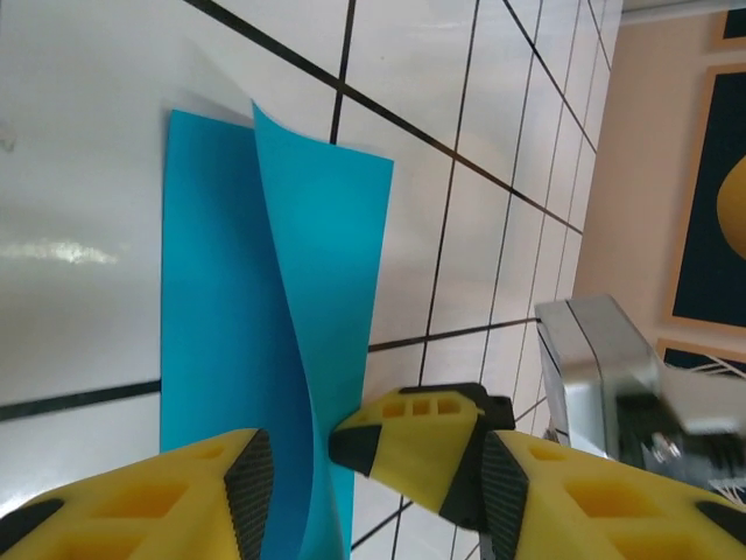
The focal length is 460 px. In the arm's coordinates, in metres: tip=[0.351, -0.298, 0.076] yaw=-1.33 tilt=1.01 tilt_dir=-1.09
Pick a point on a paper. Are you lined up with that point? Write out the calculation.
Paper: pixel (222, 292)
Spot straight below the gripper: (180, 373)
Offset right in the image ~ 0.016 m
Offset up in the image ~ 0.020 m
Image right, in the arm's axes = (cos(yaw), sin(yaw)) = (cos(-1.33), sin(-1.33)) = (0.238, -0.971)
Image up, in the arm's axes = (-sin(yaw), cos(yaw)) = (0.971, 0.238)
Move = offset right * image right + offset up * image up = 0.016 * (0.238, -0.971) + 0.020 * (0.971, 0.238) = (0.023, -0.011) m
Goal = tip + move = (0.351, -0.298) + (0.023, -0.011) = (0.374, -0.309) m
Distance to move = sqrt(0.023**2 + (-0.011)**2) = 0.025 m
Lined up (within 0.02 m)? 0.025 >= 0.02, so no
